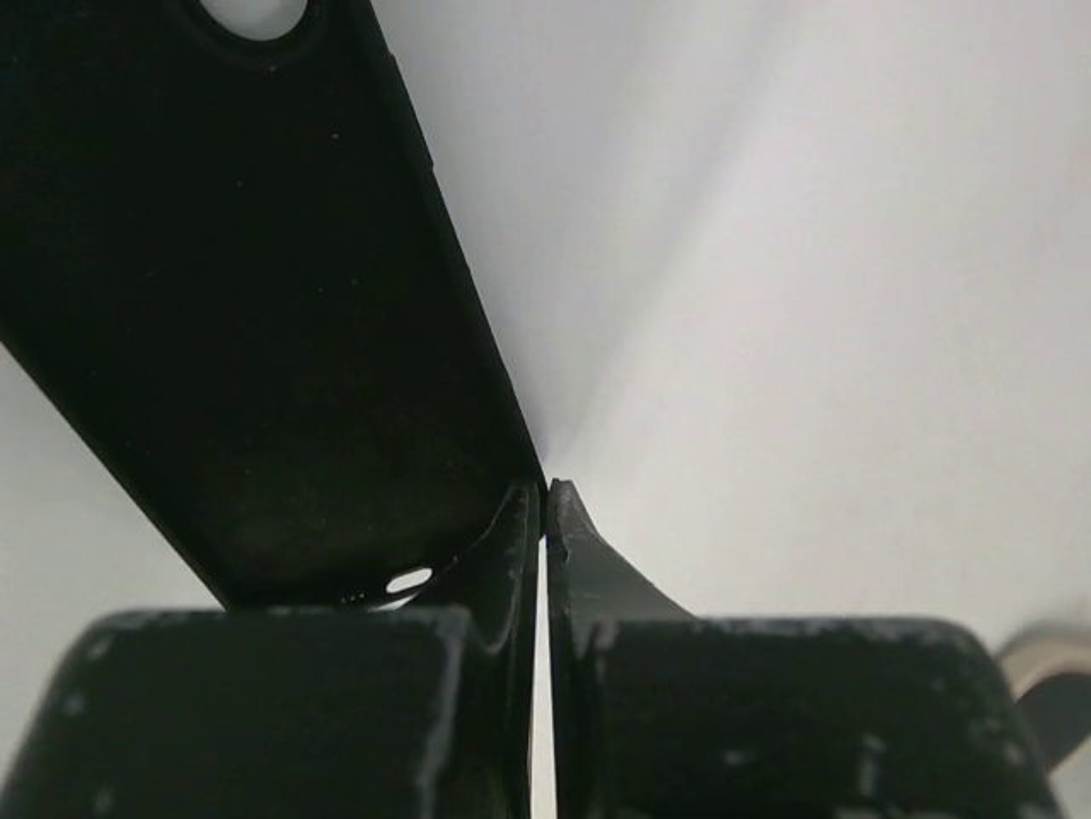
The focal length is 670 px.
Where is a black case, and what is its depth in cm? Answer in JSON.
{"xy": [241, 302], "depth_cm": 12.1}
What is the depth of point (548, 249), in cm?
13.4
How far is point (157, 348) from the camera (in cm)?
12.2
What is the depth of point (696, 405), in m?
0.162
